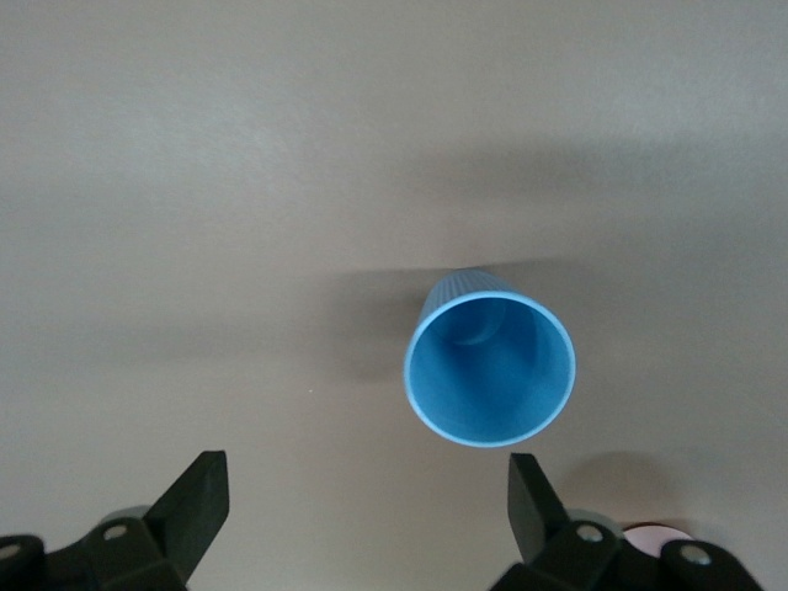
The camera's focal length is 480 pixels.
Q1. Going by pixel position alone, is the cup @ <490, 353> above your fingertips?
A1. Yes.

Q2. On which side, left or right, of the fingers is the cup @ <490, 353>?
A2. right

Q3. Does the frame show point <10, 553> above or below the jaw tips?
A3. In the frame, point <10, 553> is below the jaw tips.

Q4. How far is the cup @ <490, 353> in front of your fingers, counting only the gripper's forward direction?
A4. Close to 15.7 cm.

